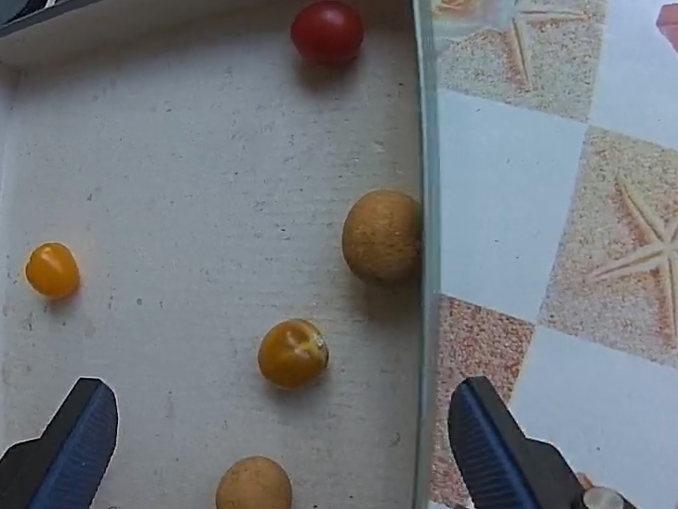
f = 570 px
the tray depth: 221 millimetres
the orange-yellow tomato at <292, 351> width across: 22 millimetres
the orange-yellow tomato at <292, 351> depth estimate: 167 millimetres
